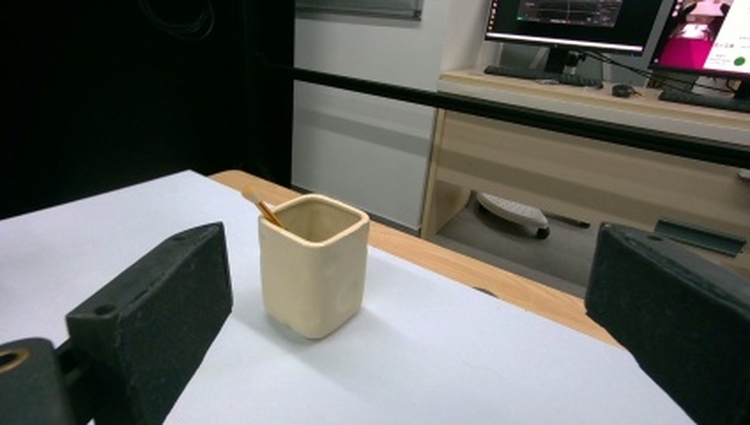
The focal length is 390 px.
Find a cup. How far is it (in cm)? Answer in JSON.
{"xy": [313, 262], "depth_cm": 30.7}
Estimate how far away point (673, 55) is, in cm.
134.7
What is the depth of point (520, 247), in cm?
180.3
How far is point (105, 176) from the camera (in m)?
1.348
